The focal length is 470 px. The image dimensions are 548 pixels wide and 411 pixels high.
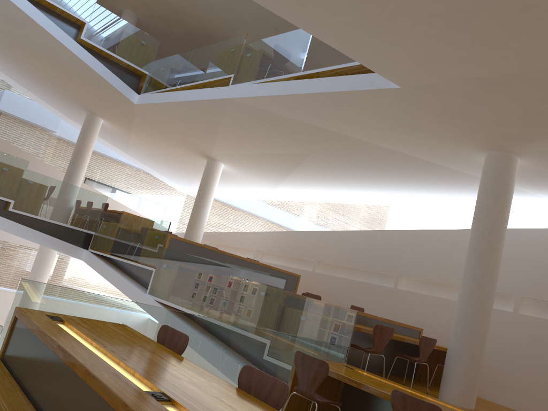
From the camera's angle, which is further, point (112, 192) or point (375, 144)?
point (112, 192)

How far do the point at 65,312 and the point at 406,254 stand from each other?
6978 millimetres

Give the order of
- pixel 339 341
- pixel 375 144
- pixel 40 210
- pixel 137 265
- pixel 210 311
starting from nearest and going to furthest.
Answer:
pixel 339 341 → pixel 210 311 → pixel 375 144 → pixel 137 265 → pixel 40 210

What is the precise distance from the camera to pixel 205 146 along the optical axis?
11.0m

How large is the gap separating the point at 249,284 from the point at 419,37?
11.7 feet

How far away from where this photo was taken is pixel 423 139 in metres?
6.72

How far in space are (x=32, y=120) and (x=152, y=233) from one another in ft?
23.9

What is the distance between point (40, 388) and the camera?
2326mm

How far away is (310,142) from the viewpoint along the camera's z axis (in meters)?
8.41

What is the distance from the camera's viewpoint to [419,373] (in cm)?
755

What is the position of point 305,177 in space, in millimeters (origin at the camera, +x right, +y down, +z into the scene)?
(689, -619, 10451)

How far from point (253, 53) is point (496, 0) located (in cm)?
475

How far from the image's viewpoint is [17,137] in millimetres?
12840

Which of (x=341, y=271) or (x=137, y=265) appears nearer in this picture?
(x=137, y=265)

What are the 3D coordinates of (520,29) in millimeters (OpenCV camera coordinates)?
(1953, -1393, 3761)

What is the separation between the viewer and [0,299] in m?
12.5

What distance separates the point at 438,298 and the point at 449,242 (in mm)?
1016

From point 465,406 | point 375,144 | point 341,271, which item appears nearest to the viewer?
point 465,406

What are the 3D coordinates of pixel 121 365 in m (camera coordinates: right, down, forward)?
(-0.73, 0.77, 2.28)

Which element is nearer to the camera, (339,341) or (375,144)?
(339,341)

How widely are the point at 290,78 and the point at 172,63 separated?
11.9 ft

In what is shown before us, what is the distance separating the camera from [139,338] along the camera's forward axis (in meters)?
3.05

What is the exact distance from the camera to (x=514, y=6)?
11.5ft
